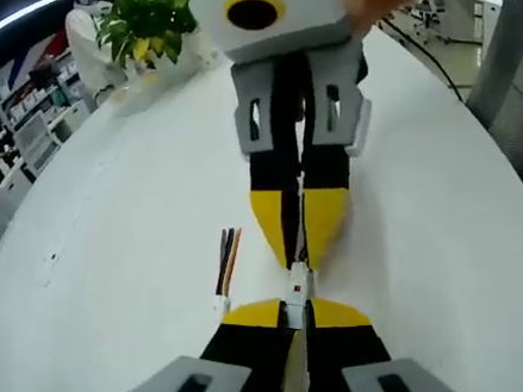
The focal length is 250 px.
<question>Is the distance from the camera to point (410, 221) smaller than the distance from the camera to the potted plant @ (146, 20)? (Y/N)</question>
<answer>Y</answer>
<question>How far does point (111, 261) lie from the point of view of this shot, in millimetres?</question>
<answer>Around 245 mm</answer>
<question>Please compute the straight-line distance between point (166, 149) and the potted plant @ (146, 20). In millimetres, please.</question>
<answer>Around 399 mm</answer>
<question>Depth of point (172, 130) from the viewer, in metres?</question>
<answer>Around 0.414 m</answer>
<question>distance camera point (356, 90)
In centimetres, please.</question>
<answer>Around 12.0 cm</answer>
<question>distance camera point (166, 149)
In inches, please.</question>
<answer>Around 14.6 in</answer>
